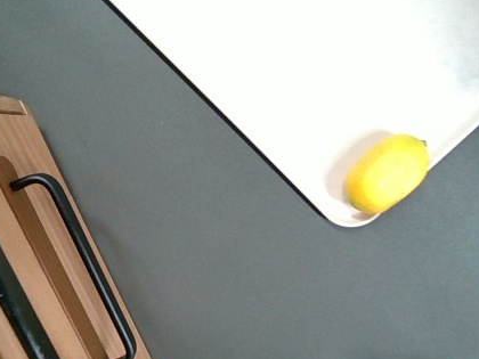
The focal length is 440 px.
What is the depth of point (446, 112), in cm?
41.4
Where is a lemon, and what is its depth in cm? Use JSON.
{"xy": [390, 171], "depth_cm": 38.6}
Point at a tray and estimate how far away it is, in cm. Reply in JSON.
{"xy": [326, 55], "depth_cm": 40.8}
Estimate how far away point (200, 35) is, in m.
0.409
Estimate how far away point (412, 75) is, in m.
0.408
